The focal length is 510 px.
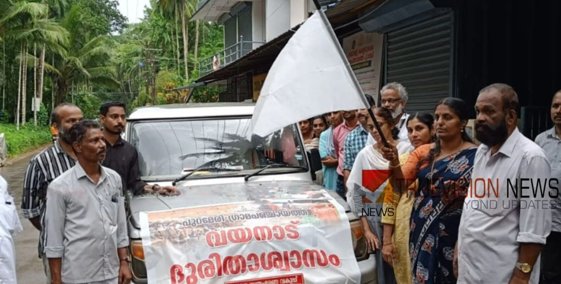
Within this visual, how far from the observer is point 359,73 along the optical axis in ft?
30.7

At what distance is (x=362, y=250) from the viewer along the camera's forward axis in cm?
375

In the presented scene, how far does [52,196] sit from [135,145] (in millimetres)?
1456

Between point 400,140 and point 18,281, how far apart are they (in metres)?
4.67

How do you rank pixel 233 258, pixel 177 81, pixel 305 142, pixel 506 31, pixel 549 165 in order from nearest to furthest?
1. pixel 549 165
2. pixel 233 258
3. pixel 506 31
4. pixel 305 142
5. pixel 177 81

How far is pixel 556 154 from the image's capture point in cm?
441

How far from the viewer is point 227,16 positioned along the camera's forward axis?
2754 centimetres

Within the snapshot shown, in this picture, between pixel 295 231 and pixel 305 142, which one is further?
pixel 305 142

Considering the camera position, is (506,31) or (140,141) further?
(506,31)

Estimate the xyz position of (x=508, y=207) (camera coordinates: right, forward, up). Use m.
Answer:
(1.23, 2.77, -0.35)

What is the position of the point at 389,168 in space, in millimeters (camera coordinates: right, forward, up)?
(818, 3859, -202)

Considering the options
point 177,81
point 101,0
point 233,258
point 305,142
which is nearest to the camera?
point 233,258

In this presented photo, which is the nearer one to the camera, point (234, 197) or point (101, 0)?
point (234, 197)

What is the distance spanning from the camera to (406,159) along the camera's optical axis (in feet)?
12.8

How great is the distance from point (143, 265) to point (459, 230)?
78.5 inches

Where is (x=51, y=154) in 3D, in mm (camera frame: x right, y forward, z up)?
(-1619, 3606, -88)

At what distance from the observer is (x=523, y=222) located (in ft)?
8.92

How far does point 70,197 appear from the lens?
3.06 metres

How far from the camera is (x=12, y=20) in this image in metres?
23.7

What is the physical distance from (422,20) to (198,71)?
26.1 meters

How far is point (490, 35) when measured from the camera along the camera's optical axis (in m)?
5.67

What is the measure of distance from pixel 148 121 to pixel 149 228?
1.47 m

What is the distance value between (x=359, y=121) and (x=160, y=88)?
33923 millimetres
